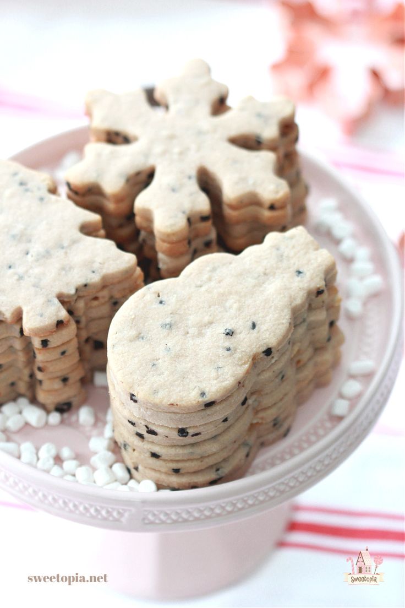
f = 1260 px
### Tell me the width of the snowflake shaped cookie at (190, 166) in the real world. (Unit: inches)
Something like 3.4 inches.

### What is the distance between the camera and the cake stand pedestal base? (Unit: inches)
Close to 19.5 inches.

